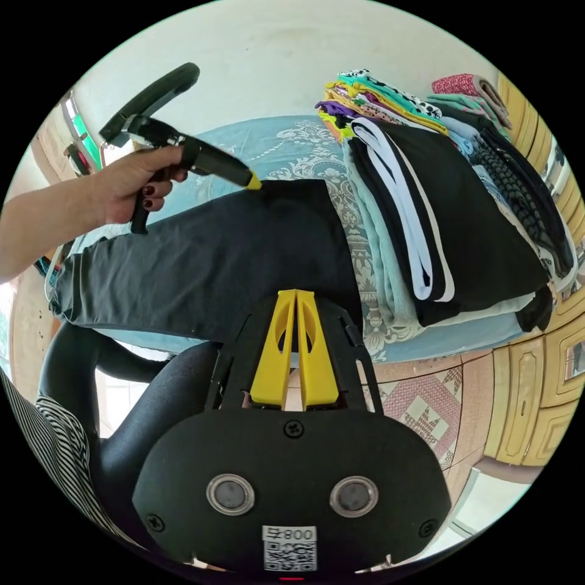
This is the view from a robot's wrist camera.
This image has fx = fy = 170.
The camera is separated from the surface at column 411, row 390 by 761 mm.
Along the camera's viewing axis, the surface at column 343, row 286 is 247 mm out.
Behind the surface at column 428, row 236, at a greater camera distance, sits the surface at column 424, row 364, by 658 mm.
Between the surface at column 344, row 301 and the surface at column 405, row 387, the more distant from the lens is the surface at column 405, row 387.
